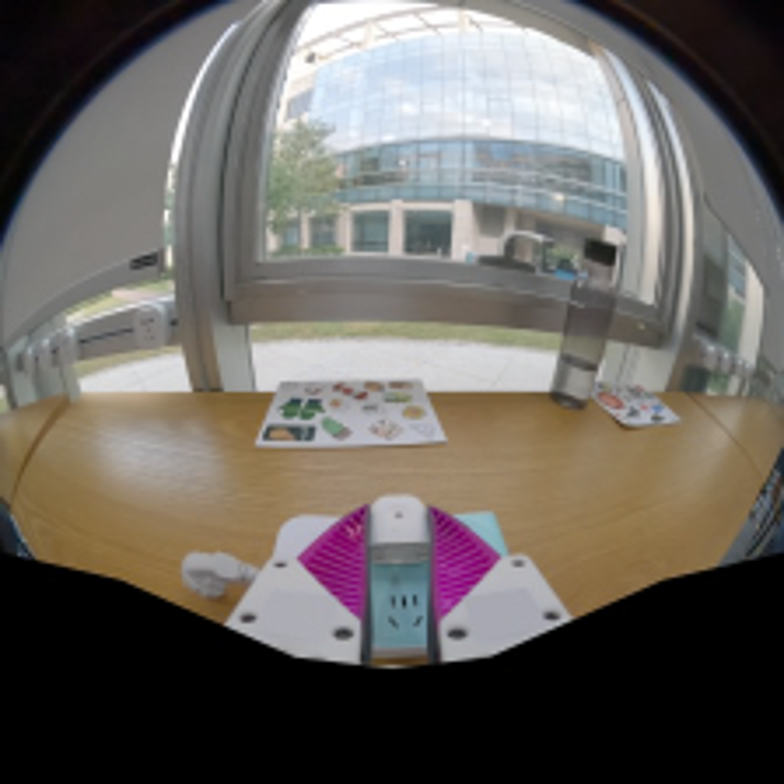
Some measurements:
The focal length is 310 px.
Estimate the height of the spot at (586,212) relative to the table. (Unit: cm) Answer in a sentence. It's 32.3 cm up.
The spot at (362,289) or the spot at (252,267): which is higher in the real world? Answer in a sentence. It's the spot at (252,267).
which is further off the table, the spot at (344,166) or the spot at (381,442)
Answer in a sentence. It's the spot at (344,166).
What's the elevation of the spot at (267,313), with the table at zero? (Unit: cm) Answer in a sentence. Its height is 9.8 cm.
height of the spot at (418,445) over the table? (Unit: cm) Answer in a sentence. It's 0.0 cm up.
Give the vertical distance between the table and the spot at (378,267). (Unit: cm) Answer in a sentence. It's 16.2 cm up.
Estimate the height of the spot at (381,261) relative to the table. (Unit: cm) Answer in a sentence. Its height is 17.1 cm.
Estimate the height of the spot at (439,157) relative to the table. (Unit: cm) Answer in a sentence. It's 36.0 cm up.
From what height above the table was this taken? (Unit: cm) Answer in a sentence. The camera is at 20.6 cm.
